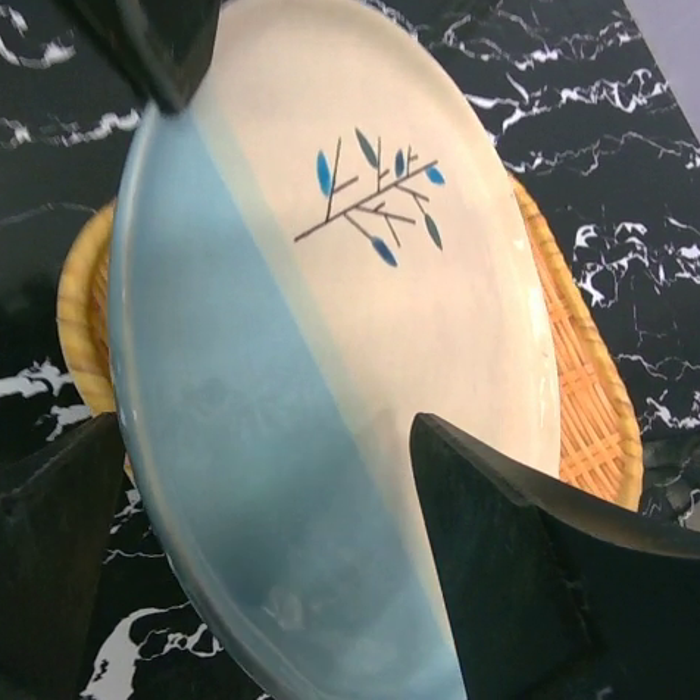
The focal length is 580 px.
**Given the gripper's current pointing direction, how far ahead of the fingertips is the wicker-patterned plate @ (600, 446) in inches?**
1.9 inches

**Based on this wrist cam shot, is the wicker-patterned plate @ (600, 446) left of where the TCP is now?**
Nope

